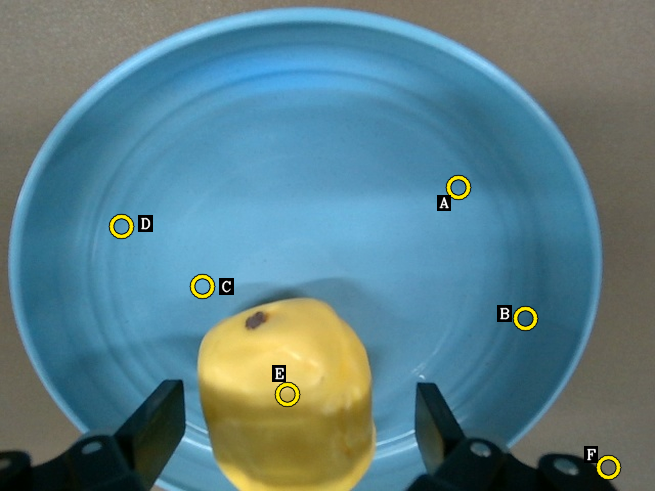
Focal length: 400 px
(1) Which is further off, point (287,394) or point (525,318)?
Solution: point (525,318)
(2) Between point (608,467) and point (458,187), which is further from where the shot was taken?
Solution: point (608,467)
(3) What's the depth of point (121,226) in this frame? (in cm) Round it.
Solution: 14
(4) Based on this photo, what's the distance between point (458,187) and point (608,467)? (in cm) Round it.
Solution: 18
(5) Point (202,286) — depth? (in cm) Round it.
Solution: 15
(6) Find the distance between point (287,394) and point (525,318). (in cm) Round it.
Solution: 10
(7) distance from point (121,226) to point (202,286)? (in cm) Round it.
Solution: 3
